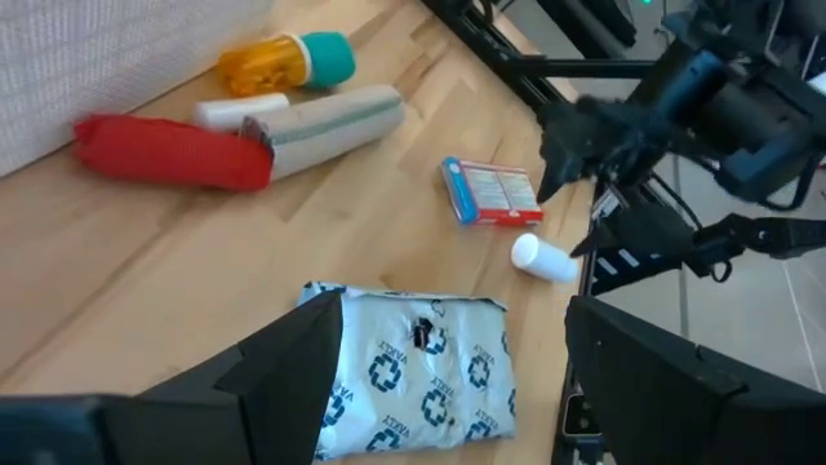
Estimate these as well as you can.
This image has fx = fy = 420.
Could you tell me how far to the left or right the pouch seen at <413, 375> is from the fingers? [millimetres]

Left: 13mm.

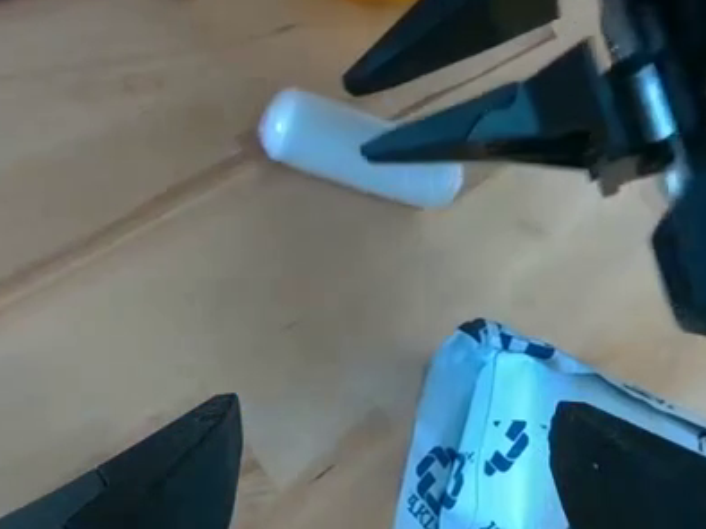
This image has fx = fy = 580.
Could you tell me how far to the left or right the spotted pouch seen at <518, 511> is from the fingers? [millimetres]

Right: 47mm.

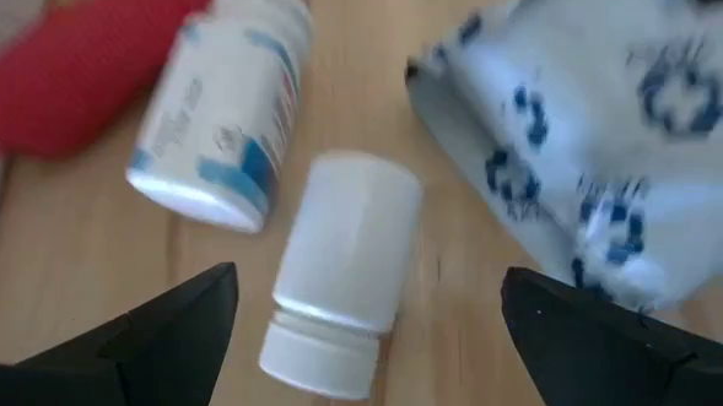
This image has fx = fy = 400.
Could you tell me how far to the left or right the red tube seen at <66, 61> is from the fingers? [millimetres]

Left: 115mm.

